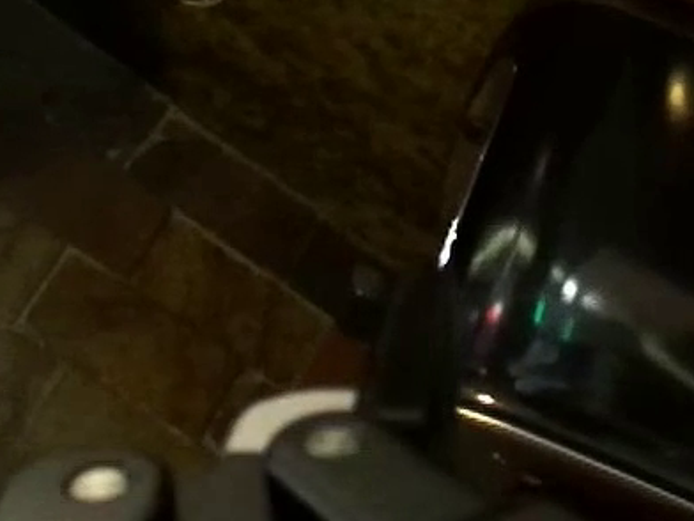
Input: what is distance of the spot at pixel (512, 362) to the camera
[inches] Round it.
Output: 17 inches
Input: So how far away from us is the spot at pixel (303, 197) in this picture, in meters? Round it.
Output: 0.71 meters
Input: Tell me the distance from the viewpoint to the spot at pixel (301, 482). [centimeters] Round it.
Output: 11 centimeters
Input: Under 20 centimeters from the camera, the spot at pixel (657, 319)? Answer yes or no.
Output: no
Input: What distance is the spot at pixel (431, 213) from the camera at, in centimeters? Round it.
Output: 67 centimeters
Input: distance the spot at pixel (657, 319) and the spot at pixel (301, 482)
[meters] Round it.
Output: 0.33 meters
